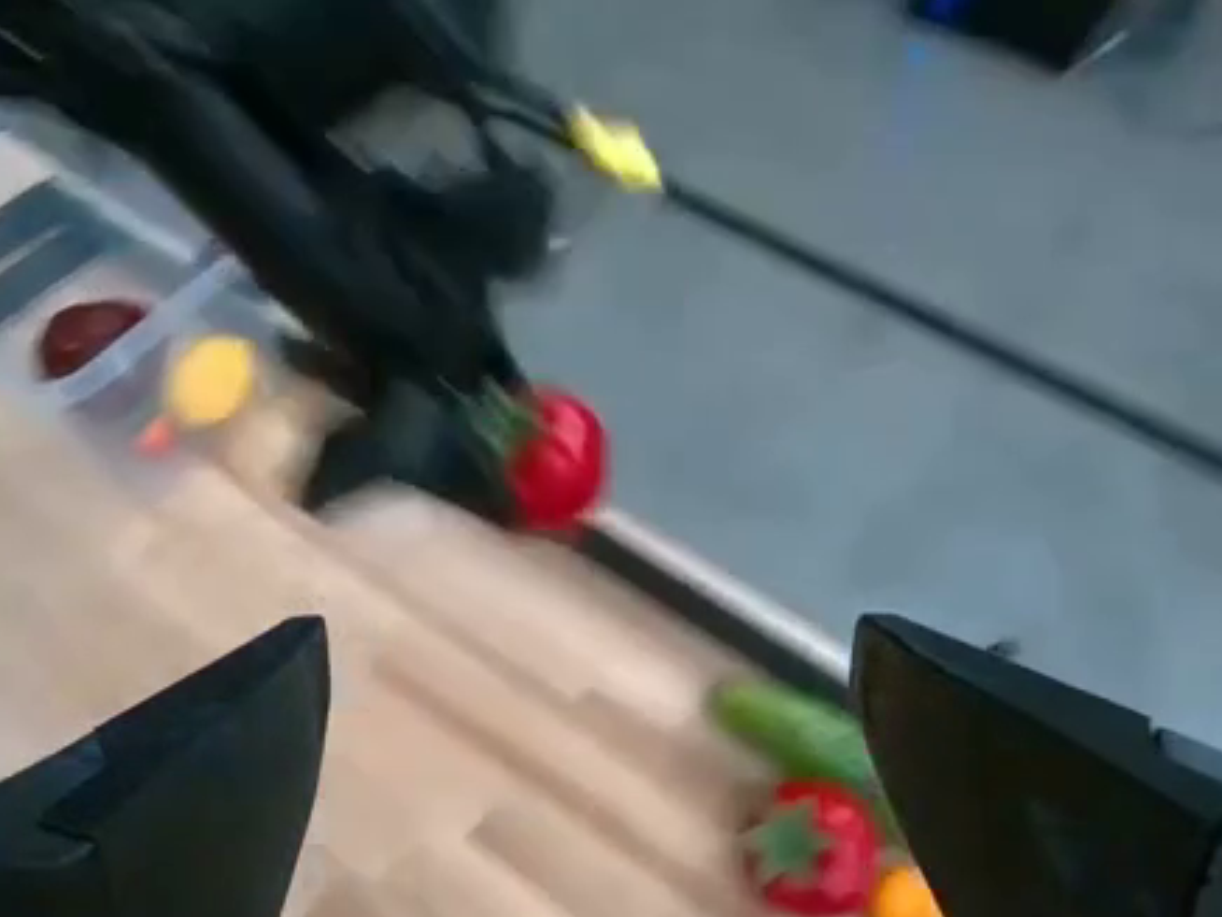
Operator: Ignore everything else; how wide is the red tomato located at 814,842?
Robot: The span of the red tomato located at 814,842 from edge to edge is 6.4 cm.
Operator: If you measured straight from the red tomato located at 814,842 to the cucumber located at 800,733 with a ruler, what would you get?
Robot: Between the red tomato located at 814,842 and the cucumber located at 800,733, the distance is 7.2 cm.
